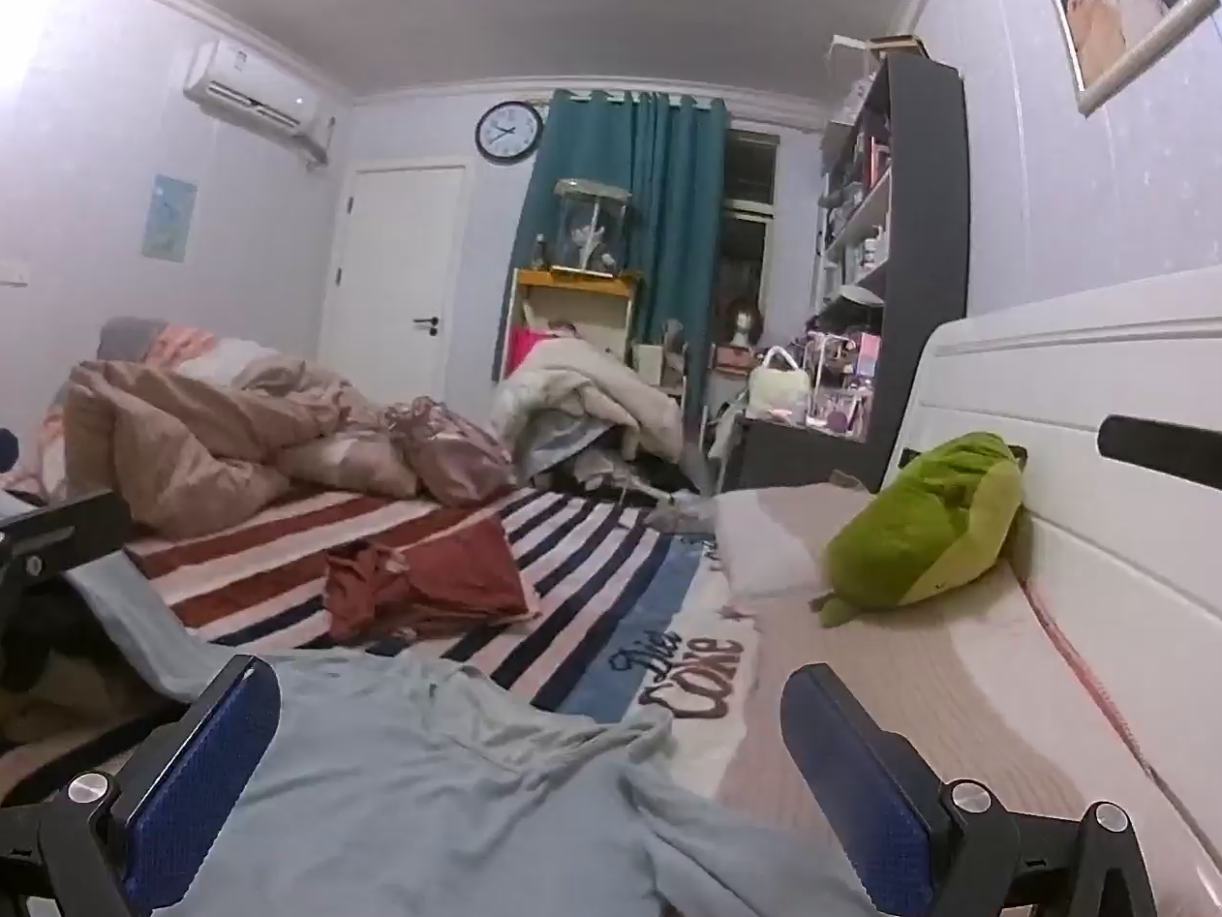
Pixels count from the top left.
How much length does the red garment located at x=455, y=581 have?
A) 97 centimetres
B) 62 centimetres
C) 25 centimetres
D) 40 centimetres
C

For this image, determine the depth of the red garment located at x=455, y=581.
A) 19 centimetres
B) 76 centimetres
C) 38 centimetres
B

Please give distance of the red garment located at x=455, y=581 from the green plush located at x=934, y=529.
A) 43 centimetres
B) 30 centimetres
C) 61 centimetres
C

